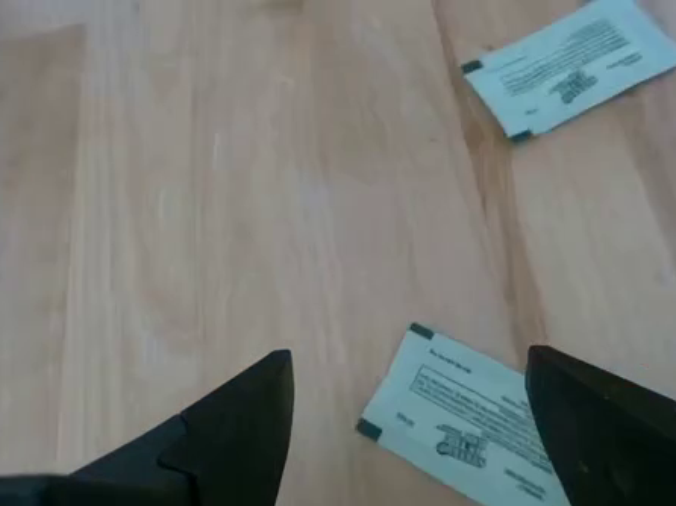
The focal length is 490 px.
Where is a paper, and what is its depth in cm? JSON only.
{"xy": [541, 81], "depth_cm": 15.8}
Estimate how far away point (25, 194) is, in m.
0.181
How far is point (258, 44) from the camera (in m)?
0.184
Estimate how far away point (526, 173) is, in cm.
15.0
